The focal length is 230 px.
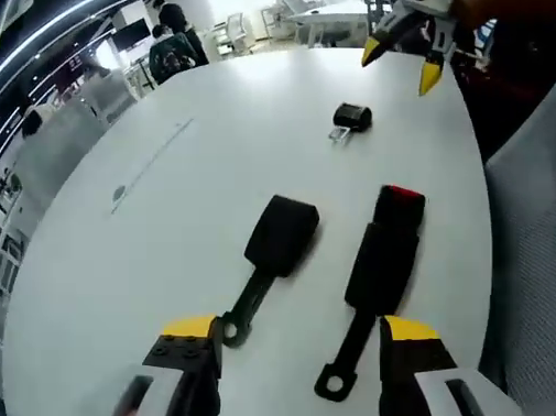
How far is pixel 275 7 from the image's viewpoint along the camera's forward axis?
122.26 inches

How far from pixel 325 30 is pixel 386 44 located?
6.606 feet

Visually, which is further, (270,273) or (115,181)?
(115,181)

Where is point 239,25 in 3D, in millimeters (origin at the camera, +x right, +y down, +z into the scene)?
(-825, -3444, 3404)

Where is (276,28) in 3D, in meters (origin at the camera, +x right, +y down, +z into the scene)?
(-0.108, -3.387, 3.446)

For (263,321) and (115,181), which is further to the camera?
(115,181)

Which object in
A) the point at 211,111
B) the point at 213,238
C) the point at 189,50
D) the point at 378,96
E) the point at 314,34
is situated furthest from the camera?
the point at 189,50

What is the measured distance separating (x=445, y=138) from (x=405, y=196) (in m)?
0.17

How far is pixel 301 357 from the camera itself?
17.0 cm

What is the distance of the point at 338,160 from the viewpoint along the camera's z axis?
29.5 cm

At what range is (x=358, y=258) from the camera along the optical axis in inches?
7.20

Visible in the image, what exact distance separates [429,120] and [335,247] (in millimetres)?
273

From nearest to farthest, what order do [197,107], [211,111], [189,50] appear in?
[211,111] < [197,107] < [189,50]

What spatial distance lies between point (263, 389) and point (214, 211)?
216 millimetres

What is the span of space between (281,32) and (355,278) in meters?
4.72

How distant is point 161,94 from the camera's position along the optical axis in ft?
2.54

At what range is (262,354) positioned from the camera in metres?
0.18

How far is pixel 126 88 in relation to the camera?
1824 mm

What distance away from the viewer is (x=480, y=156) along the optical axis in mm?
235

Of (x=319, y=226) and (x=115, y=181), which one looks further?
(x=115, y=181)

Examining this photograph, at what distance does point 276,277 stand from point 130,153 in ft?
1.70

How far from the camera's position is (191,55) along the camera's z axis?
250.8 cm

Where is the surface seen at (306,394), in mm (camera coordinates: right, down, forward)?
(20, 156, 148)
